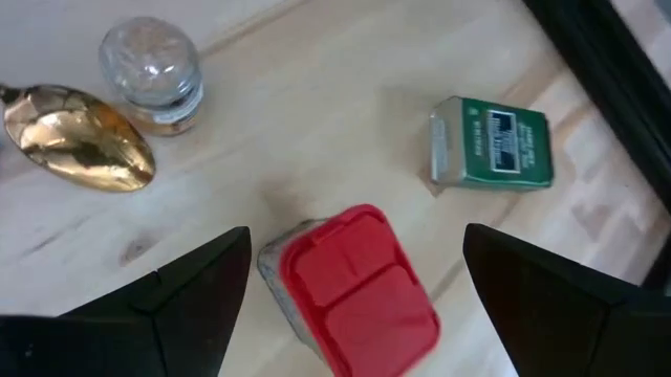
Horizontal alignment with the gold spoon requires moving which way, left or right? left
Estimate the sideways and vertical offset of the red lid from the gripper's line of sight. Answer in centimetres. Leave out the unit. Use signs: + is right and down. [-0.4, 2.1]
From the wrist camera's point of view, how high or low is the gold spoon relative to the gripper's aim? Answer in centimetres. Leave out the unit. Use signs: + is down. -2.3
